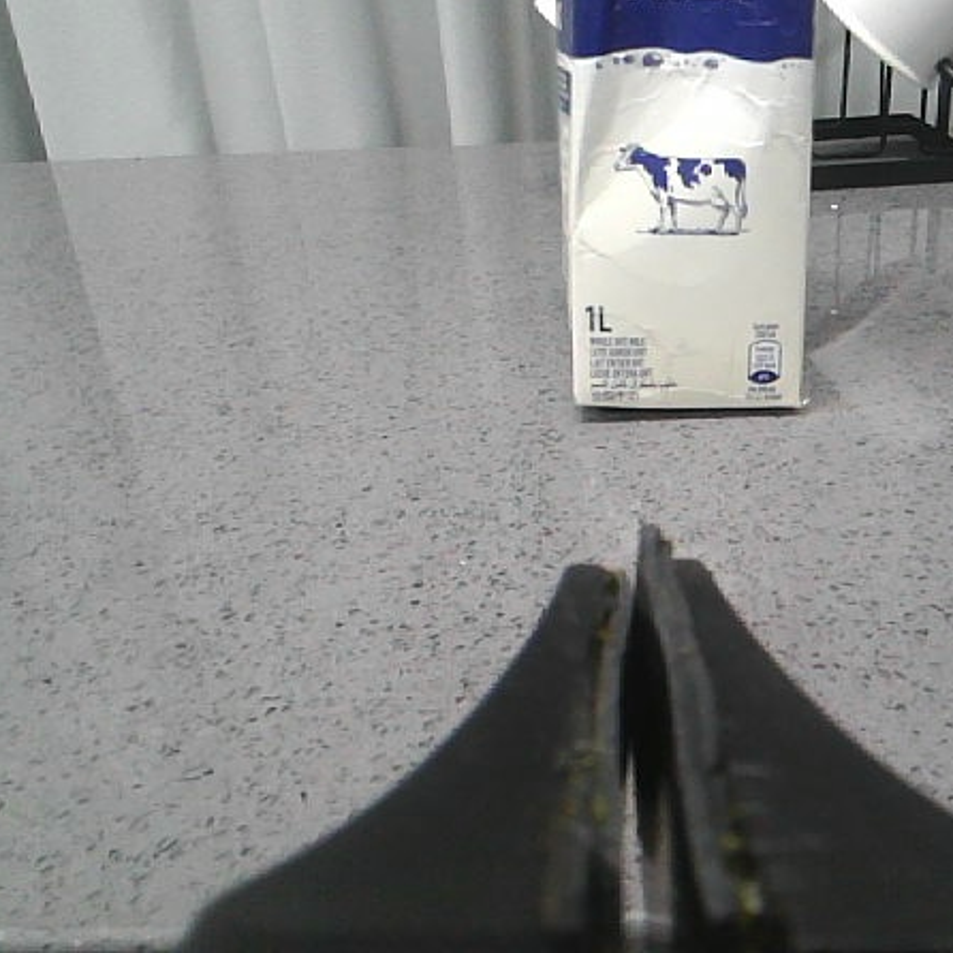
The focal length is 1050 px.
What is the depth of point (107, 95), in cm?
73.4
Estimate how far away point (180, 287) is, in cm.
49.1
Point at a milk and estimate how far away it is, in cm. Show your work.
Location: (684, 24)
Edges: (563, 167), (808, 167)
Size in the image = 808 - 563 = 245 px
Physical size ≈ 7.2 cm
Depth = focal length · physical size / size in the image = 1050 · 7.2 / 245 = 30.9 cm
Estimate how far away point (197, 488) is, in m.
0.32
